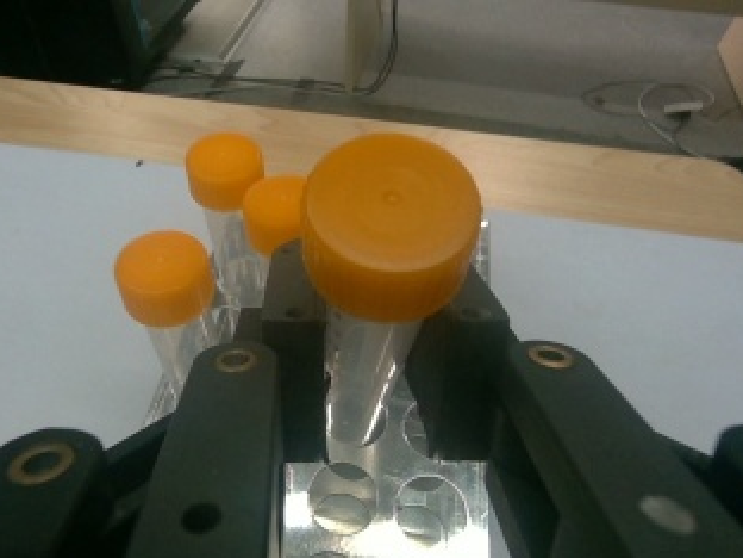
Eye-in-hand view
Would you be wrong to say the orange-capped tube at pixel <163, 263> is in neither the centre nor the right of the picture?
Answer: No.
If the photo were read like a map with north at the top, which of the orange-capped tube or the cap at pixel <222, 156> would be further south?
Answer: The orange-capped tube.
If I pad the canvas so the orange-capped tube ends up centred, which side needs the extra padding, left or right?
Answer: Left.
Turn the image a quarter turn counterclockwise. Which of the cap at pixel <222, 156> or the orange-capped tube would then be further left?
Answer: The cap.
